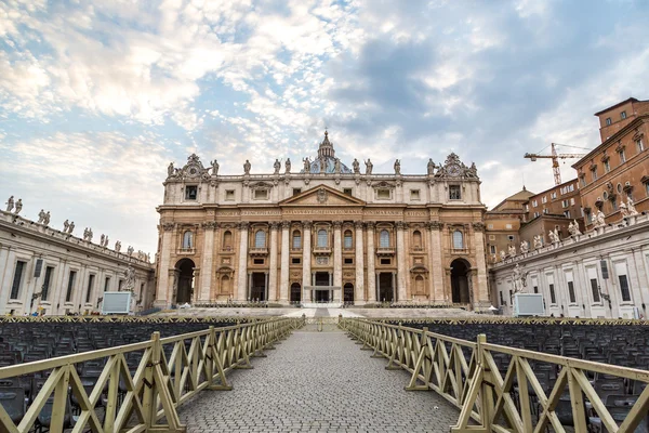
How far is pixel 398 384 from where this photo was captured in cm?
952

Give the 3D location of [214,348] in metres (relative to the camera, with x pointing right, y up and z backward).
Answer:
(-2.53, -3.03, -9.23)

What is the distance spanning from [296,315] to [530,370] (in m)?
36.9

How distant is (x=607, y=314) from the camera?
35.8 meters

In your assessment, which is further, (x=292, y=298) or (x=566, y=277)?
(x=292, y=298)

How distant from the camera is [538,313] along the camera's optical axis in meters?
35.3

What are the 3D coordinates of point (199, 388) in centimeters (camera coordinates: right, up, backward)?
(-259, -355, -830)

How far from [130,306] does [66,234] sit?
38.6ft

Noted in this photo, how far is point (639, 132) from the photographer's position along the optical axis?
39938 mm

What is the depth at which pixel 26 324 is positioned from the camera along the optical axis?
18.0m

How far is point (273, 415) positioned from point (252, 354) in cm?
683

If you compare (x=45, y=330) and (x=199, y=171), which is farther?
(x=199, y=171)

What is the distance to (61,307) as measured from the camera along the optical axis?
4116 cm

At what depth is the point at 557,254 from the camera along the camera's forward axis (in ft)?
144

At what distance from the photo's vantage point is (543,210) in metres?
69.5

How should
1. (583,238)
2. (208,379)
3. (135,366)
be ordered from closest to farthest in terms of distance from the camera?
1. (135,366)
2. (208,379)
3. (583,238)

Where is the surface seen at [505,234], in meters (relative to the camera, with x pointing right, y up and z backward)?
(31.50, -3.10, -69.62)

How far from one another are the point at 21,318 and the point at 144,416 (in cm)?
2552

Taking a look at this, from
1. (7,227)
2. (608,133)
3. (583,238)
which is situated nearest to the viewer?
(7,227)

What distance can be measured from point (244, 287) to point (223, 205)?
13564 millimetres

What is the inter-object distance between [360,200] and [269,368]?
50600 millimetres

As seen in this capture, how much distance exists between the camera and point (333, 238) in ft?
200

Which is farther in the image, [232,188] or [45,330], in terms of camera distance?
[232,188]
